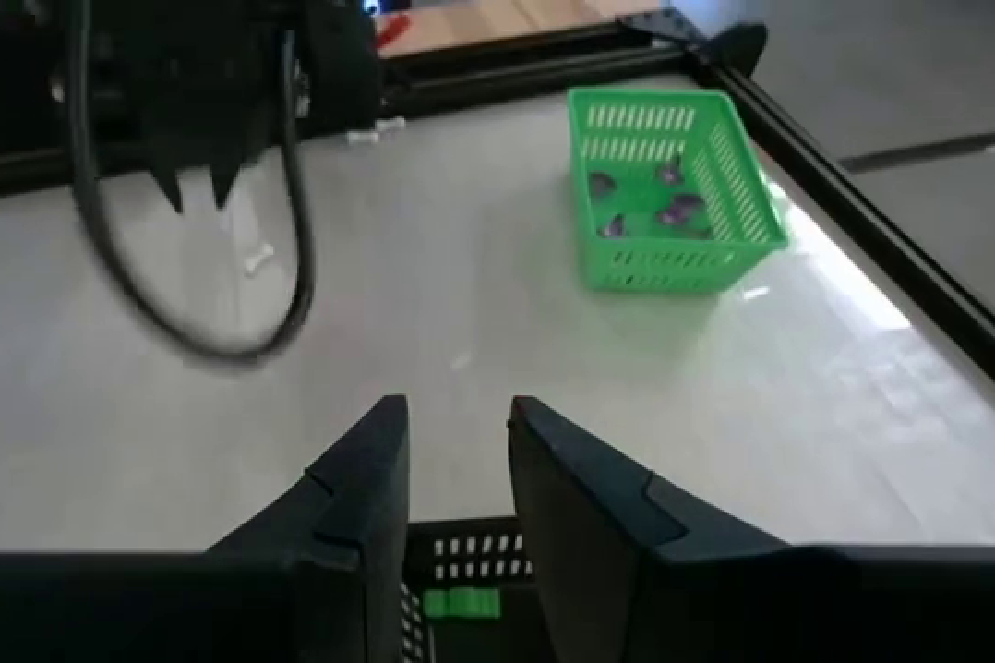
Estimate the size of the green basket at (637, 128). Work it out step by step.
True size ≈ 11.4 cm
Edge pixels: (575, 190), (765, 190)
Apparent size = 765 − 575 = 190 px
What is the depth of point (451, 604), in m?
0.263
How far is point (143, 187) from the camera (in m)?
0.455
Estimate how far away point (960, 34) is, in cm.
214.3
